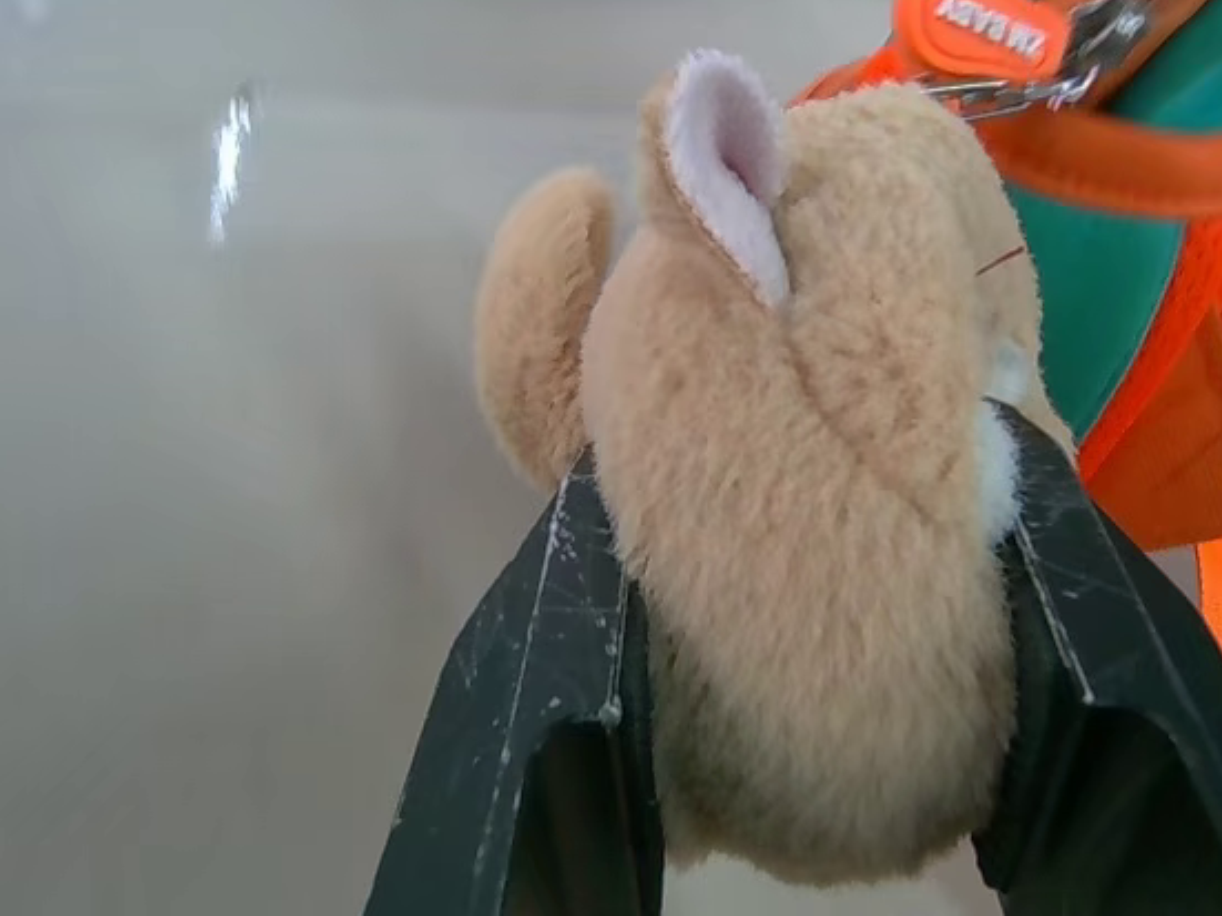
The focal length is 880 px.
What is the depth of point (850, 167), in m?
0.080
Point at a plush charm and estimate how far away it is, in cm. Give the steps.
Pixel: (779, 373)
Endpoints: (656, 89), (966, 832)
Size in pixels = sqrt((966 - 656)^2 + (832 - 89)^2) = 805 px
Real size: about 6.3 cm
Depth = focal length * real size / size in pixels = 880 * 6.3 / 805 = 6.9 cm
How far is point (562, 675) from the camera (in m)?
0.061
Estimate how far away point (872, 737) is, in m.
0.063
